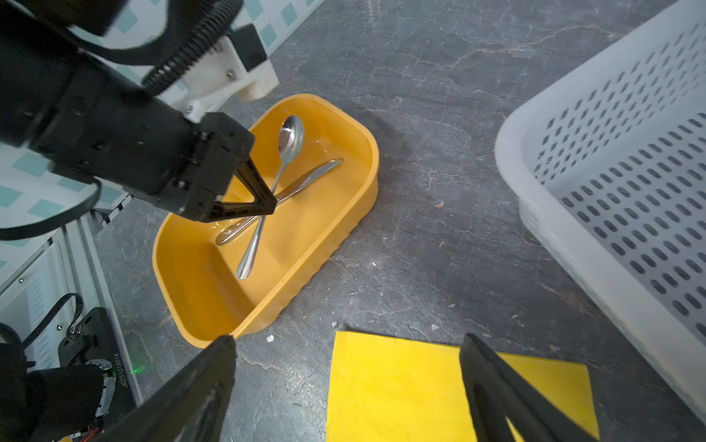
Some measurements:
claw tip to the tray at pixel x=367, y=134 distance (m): 0.191
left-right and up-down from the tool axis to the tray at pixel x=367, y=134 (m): 0.023 to the right; 0.042 up
